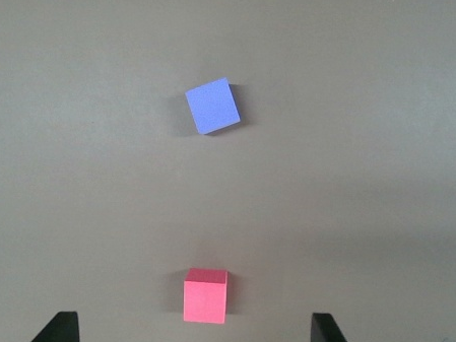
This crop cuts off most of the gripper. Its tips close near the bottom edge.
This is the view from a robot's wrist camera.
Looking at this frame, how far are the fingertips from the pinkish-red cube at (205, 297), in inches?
16.7 inches

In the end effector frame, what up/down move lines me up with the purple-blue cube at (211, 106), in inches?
Up: 5.5 inches

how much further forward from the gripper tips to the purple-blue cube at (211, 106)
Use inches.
15.3 inches

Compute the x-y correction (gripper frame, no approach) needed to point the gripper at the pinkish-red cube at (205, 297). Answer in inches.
Left: 0.4 inches, down: 5.3 inches

